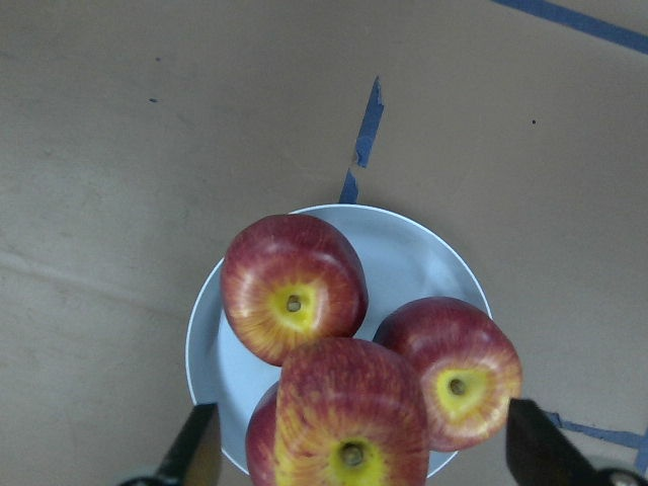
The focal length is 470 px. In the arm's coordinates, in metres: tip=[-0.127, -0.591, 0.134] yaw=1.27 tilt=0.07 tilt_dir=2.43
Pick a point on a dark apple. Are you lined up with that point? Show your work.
Dark apple: pixel (347, 404)
Spot straight below the gripper: (359, 407)
Gap right in the image ≈ -0.004 m
Gap up in the image ≈ 0.001 m
Image right, in the arm's axes = (cos(yaw), sin(yaw)) = (cos(1.27), sin(1.27)) = (0.296, 0.955)
Image up, in the arm's axes = (-sin(yaw), cos(yaw)) = (-0.955, 0.296)
Move = gap right × image right + gap up × image up = -0.004 × (0.296, 0.955) + 0.001 × (-0.955, 0.296) = (-0.002, -0.004) m
New position = tip + move = (-0.127, -0.591) + (-0.002, -0.004) = (-0.129, -0.595) m
Length of the move = √((-0.002)² + (-0.004)²) = 0.004 m
Lined up (within 0.02 m)? 0.004 < 0.02, so yes
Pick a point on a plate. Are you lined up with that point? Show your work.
Plate: pixel (410, 263)
Spot straight below the gripper: (359, 407)
Gap right in the image ≈ 0.042 m
Gap up in the image ≈ 0.039 m
Image right, in the arm's axes = (cos(yaw), sin(yaw)) = (cos(1.27), sin(1.27)) = (0.296, 0.955)
Image up, in the arm's axes = (-sin(yaw), cos(yaw)) = (-0.955, 0.296)
Move = gap right × image right + gap up × image up = 0.042 × (0.296, 0.955) + 0.039 × (-0.955, 0.296) = (-0.025, 0.052) m
New position = tip + move = (-0.127, -0.591) + (-0.025, 0.052) = (-0.152, -0.539) m
Length of the move = √((-0.025)² + 0.052²) = 0.058 m
Lined up (within 0.02 m)? 0.058 ≥ 0.02, so no
